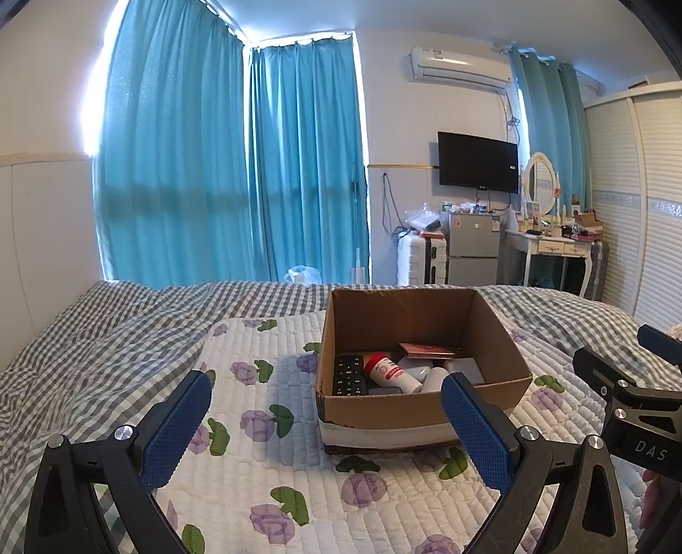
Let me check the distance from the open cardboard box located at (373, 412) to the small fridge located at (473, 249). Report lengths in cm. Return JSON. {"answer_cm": 181.0}
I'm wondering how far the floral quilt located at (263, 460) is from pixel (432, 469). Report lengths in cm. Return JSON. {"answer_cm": 18.0}
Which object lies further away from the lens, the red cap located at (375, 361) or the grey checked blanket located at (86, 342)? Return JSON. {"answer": "grey checked blanket"}
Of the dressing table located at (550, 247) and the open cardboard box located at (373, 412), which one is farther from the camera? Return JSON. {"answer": "dressing table"}
